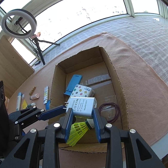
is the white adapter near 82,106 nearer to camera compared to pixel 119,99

yes

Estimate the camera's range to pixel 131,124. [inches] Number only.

5.7

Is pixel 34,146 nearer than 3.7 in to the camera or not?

yes

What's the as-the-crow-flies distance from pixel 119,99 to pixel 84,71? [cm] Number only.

15.9

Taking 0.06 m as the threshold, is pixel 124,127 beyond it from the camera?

yes

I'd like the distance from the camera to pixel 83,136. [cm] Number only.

17.0

